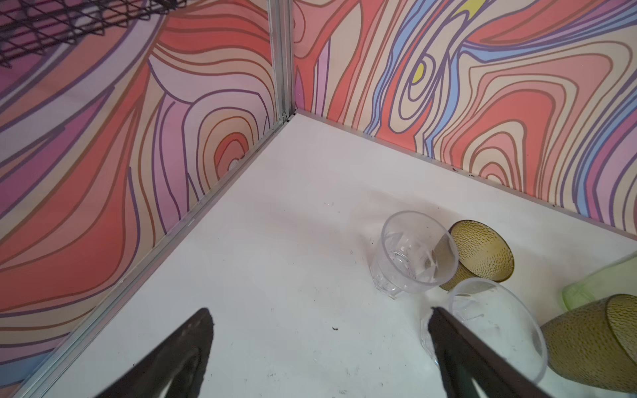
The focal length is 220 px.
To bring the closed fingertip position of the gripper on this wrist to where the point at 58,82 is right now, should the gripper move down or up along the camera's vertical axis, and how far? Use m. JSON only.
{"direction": "up", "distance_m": 0.146}

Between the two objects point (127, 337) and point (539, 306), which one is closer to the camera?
point (127, 337)

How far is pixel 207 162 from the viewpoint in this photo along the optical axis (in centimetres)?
40.3

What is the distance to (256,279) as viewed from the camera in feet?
0.983

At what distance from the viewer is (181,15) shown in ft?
0.897

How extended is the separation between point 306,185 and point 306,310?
0.192m

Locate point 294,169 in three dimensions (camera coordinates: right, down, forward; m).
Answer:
(-0.048, -0.045, 0.418)

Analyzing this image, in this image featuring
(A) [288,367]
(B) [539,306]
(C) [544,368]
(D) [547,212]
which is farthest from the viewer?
(D) [547,212]

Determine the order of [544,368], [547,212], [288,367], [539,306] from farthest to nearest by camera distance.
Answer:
1. [547,212]
2. [539,306]
3. [288,367]
4. [544,368]

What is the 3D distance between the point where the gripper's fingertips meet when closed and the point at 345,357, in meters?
0.206

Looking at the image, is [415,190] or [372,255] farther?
[415,190]

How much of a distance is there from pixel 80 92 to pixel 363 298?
37.4 cm

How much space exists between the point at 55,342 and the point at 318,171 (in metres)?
0.415

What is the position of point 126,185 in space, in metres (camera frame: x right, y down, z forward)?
(-0.251, -0.012, 0.288)

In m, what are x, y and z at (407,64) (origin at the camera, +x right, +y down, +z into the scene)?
(0.156, -0.220, 0.401)

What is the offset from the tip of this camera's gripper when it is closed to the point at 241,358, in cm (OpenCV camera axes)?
(-8.8, 12.0, 15.6)

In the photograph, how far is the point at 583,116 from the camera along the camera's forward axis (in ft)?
1.126

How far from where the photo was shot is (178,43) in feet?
0.927

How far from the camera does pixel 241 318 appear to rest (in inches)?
10.73

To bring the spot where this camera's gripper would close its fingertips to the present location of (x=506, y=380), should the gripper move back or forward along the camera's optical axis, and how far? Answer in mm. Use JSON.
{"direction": "back", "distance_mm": 38}

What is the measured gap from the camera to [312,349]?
0.849 feet

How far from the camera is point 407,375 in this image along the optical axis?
252 millimetres

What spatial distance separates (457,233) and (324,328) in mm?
208

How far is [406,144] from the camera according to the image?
0.496 meters

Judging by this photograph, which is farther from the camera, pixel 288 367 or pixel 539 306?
pixel 539 306

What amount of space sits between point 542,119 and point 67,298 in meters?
0.721

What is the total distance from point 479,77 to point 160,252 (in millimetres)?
578
